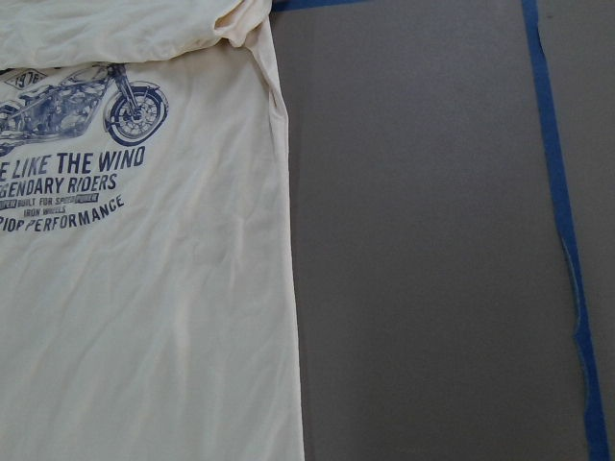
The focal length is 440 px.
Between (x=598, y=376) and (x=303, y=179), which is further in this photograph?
(x=303, y=179)

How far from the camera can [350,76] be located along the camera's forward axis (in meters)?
0.323

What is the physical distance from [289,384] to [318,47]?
0.241 meters

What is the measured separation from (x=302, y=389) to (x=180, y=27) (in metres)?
0.285

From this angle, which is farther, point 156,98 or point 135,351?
point 156,98

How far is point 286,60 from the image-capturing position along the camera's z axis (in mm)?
337

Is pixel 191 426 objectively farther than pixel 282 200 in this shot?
No

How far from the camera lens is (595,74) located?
0.955 ft

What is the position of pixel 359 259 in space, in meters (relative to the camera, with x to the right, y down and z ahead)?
(0.032, 0.019, 0.279)

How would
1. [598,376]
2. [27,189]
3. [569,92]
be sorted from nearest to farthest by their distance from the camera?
[598,376]
[569,92]
[27,189]

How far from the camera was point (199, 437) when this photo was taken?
25.8 centimetres

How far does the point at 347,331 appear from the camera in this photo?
0.872ft

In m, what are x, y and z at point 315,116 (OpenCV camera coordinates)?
(0.005, -0.080, 0.317)

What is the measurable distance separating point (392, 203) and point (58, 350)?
0.781 feet

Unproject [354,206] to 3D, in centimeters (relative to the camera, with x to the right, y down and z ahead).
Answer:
(3.0, -1.4, 29.0)

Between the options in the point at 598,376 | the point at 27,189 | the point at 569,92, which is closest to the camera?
the point at 598,376

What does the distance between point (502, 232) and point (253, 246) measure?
155mm

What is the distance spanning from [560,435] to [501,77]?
0.223 m

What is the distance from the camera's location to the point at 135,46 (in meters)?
0.352

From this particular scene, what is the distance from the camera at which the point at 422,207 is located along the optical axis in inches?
11.12

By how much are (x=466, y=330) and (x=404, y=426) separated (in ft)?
0.211

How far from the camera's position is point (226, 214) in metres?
0.302

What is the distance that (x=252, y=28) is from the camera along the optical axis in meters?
0.331
